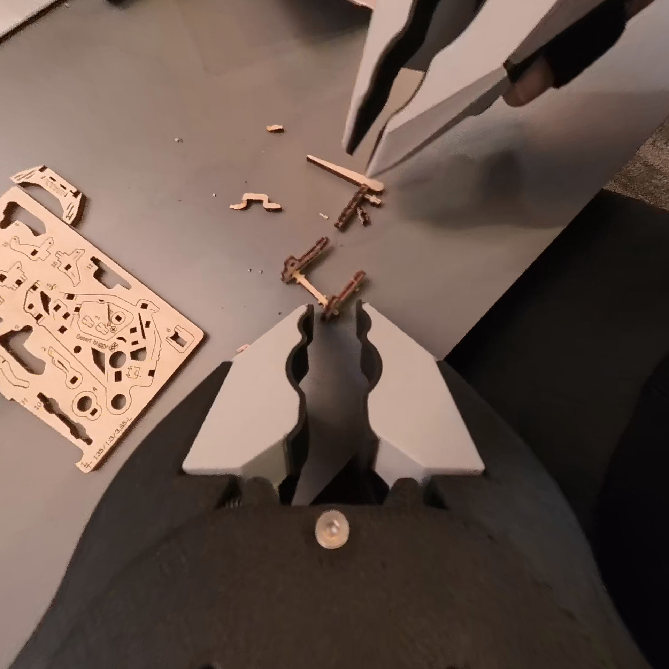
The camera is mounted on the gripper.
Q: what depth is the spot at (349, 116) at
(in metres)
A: Approximately 0.133 m
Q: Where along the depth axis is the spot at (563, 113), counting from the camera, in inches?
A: Approximately 7.2 in
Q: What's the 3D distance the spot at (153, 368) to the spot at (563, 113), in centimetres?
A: Approximately 29.6 cm
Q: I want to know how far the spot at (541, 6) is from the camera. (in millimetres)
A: Approximately 86 mm
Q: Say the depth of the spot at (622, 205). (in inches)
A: Approximately 6.7 in
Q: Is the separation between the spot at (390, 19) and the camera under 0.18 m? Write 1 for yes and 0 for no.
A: 1
